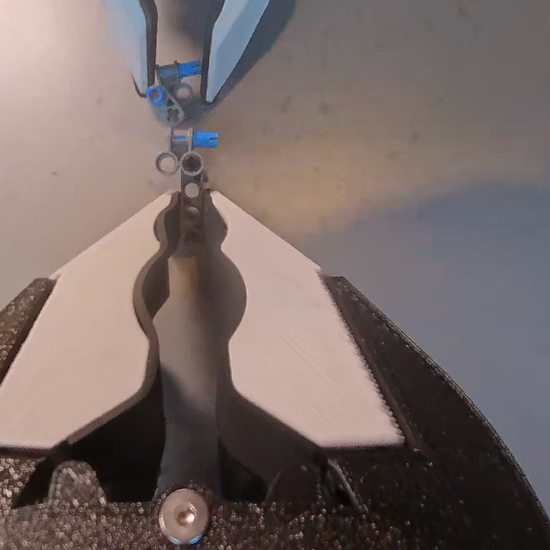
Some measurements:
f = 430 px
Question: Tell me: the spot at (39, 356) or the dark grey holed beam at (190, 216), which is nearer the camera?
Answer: spot at (39, 356)

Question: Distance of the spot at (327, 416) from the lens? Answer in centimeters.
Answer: 7.3

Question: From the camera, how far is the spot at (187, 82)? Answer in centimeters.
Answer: 15.5

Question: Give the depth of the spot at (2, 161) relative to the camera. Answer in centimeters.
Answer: 14.4

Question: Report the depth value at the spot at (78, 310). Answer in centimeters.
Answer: 8.2

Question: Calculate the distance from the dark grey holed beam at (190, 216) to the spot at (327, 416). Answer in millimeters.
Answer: 89

